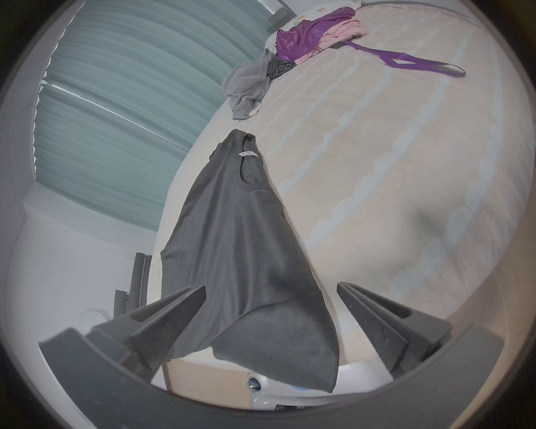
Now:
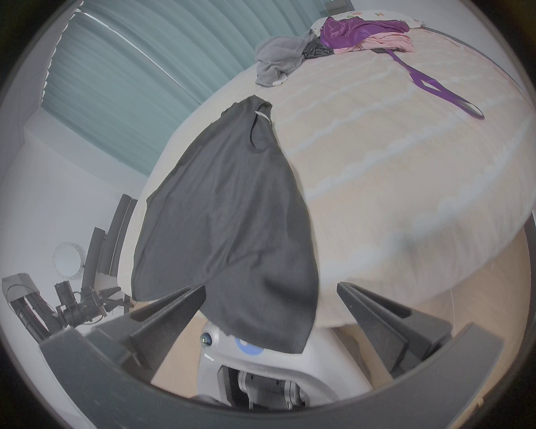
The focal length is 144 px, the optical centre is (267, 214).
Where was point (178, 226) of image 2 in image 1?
[196, 283]
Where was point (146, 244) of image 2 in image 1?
hidden
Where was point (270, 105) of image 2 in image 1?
[252, 136]
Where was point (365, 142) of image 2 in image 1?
[367, 150]
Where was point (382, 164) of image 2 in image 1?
[395, 170]
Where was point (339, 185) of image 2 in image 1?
[356, 208]
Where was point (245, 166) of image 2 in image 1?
[248, 209]
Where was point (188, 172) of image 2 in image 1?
[192, 224]
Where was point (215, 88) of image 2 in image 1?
[198, 131]
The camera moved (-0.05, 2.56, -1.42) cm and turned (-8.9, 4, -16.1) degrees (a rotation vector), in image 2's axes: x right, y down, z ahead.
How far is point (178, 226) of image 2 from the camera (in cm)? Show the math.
Match in image 1: (196, 283)
Lens distortion: too large to triangulate
Depth by eye: about 26.4 cm
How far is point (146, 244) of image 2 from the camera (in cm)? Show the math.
Match in image 1: hidden, so can't triangulate
Depth by eye: about 35.3 cm
